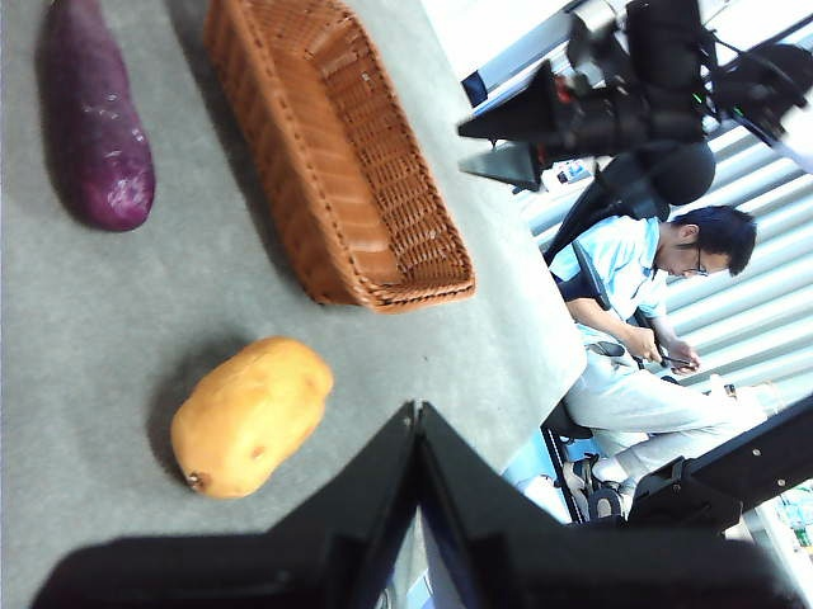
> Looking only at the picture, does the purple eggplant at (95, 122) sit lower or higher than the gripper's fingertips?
higher
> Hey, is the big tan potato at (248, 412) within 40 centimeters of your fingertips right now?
yep
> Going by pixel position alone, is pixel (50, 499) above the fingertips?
nope
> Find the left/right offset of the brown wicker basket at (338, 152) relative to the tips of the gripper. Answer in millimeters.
70 millimeters to the left
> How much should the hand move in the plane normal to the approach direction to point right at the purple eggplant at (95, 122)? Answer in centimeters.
15.4 centimeters to the left, 5.7 centimeters up
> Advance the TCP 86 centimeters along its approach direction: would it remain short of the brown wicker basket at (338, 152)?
nope
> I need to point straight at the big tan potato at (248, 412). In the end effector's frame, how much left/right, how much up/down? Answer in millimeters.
75 millimeters to the left, 64 millimeters down
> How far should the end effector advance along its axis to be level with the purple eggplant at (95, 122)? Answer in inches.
7.0 inches
